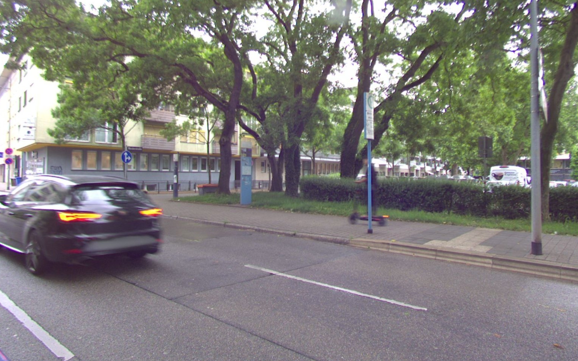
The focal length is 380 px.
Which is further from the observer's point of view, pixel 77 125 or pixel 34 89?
pixel 34 89

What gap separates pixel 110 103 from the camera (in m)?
23.6

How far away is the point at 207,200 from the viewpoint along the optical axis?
18507 millimetres

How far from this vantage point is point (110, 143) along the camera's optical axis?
35188 millimetres

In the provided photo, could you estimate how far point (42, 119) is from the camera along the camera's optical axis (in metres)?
30.4

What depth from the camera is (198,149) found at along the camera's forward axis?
42783 millimetres

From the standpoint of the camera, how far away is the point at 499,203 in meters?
12.2

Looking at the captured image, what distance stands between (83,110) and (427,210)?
825 inches

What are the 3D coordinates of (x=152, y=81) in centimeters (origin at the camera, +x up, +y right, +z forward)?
(618, -879, 2373)

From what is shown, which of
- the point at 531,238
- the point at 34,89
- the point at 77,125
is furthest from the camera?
the point at 34,89

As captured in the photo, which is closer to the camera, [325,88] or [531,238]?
[531,238]

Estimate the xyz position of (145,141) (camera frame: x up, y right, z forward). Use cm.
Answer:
(379, -1427, 3698)

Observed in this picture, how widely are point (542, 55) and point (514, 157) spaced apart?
180ft

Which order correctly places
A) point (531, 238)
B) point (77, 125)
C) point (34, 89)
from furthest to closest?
point (34, 89), point (77, 125), point (531, 238)

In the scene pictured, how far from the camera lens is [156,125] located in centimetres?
3853

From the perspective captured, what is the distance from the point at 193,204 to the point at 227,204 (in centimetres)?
201

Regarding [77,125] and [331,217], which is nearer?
[331,217]

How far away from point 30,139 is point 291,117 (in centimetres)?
2408

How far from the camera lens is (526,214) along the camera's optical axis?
12.2 m

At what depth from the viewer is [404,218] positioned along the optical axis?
11.3 meters

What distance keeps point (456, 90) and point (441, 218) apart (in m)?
15.6

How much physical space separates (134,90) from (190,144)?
58.4 feet

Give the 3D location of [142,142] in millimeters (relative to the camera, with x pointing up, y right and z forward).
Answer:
(3664, -14498, 36960)
